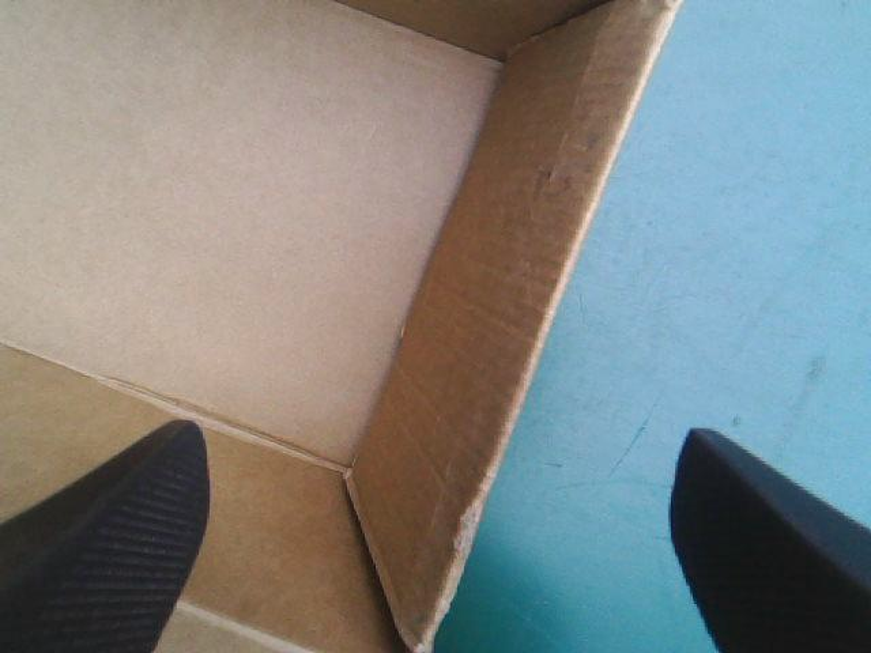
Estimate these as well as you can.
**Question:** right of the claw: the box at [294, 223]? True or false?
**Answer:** false

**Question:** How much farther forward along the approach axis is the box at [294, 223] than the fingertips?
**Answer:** 15.8 cm

